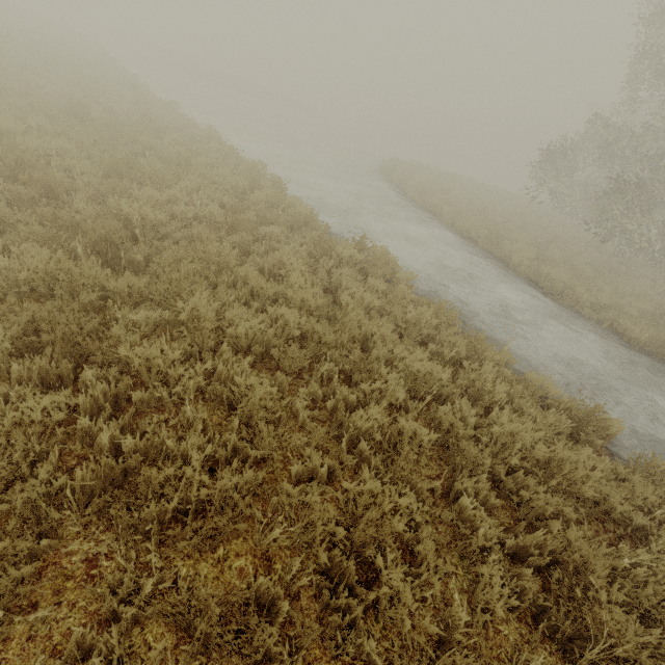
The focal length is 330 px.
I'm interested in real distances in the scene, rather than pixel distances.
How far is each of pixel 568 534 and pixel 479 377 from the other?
7.80ft

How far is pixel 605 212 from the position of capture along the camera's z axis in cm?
1499

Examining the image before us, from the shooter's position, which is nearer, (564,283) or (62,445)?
(62,445)

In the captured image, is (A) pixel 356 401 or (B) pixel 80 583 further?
(A) pixel 356 401

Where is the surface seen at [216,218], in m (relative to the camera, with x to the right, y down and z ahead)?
(-2.51, -2.46, 7.20)

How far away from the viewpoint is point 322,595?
2.52 m

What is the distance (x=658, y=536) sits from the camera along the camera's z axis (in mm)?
3918

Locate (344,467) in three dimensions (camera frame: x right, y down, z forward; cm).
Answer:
(13, 148, 366)

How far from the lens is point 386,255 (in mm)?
7438

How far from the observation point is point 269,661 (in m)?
2.28

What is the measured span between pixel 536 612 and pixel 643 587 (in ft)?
4.00

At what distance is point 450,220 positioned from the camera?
1480 cm

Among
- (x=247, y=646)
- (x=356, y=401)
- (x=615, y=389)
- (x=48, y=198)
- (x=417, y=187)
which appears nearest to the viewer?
(x=247, y=646)

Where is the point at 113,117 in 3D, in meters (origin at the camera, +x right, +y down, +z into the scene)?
(-6.64, -6.51, 10.09)

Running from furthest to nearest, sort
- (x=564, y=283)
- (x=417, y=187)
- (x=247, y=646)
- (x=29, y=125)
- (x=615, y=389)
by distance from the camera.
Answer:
1. (x=417, y=187)
2. (x=564, y=283)
3. (x=29, y=125)
4. (x=615, y=389)
5. (x=247, y=646)

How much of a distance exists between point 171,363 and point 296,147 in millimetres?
21284

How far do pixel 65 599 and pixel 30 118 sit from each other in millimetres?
11094

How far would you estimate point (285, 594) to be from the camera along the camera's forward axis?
2.61 metres

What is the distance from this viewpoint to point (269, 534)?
8.76 ft

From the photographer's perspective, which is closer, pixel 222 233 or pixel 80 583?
pixel 80 583

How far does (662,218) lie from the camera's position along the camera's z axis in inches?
584

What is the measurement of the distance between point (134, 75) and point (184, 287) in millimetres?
24155
